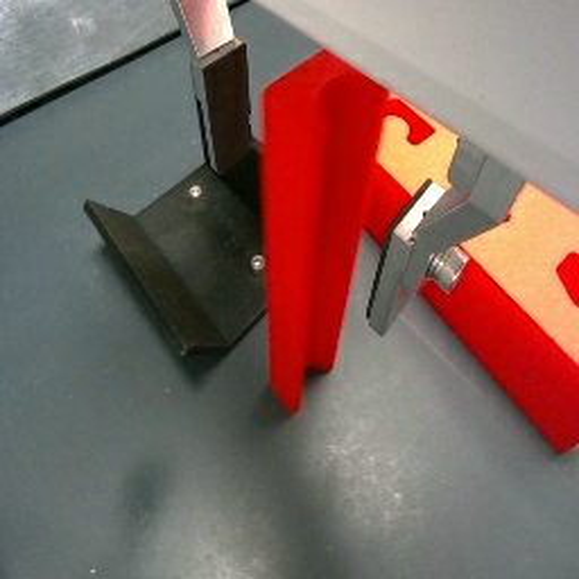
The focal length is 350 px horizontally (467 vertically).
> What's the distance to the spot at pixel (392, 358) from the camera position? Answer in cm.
Around 23.2 cm
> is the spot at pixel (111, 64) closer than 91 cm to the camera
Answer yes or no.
Yes
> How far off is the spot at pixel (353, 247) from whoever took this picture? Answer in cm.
Around 16.1 cm
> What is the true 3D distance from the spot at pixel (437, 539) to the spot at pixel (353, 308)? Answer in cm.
Around 11.4 cm
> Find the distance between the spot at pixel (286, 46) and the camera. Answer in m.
Around 0.404 m
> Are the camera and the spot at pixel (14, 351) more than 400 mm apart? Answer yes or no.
No
